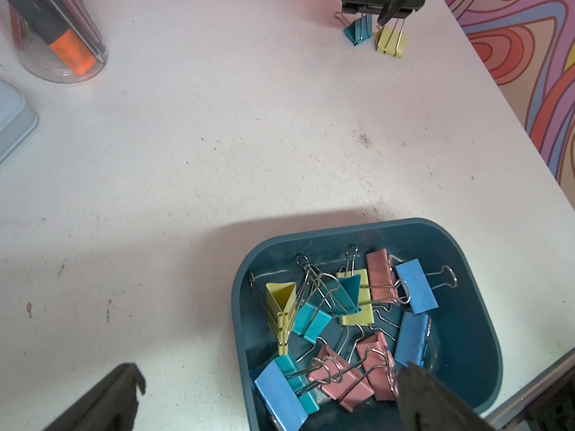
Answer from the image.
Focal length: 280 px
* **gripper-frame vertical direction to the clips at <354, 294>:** down
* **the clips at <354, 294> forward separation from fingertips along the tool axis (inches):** 5.3
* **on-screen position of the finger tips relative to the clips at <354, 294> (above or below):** below
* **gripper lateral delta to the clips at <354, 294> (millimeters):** 79 right
